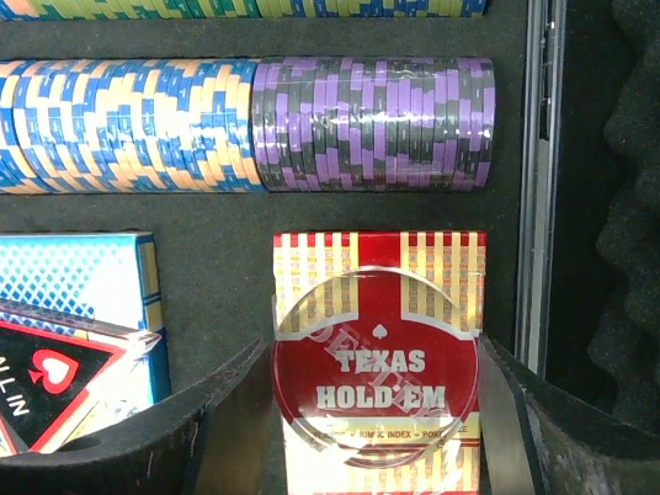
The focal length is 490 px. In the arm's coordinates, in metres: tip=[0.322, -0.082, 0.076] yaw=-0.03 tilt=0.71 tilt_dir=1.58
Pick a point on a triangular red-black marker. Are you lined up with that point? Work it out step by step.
Triangular red-black marker: at (47, 368)
Going straight down, the gripper lands at: (378, 350)
Gap right in the picture: about -0.103 m
Gap up in the picture: about -0.004 m
Picture right, in the arm's axes = (cos(yaw), sin(yaw)) = (cos(-0.03), sin(-0.03)) = (1.000, -0.030)
Picture up, in the arm's axes = (-sin(yaw), cos(yaw)) = (0.030, 1.000)
Move = gap right * picture right + gap up * picture up = -0.103 * (1.000, -0.030) + (-0.004) * (0.030, 1.000) = (-0.103, -0.001) m
Target = tip + move = (0.322, -0.082) + (-0.103, -0.001) = (0.219, -0.083) m
Distance to move = sqrt((-0.103)^2 + (-0.001)^2) = 0.103 m
Lined up (within 0.02 m)? 0.103 >= 0.02, so no
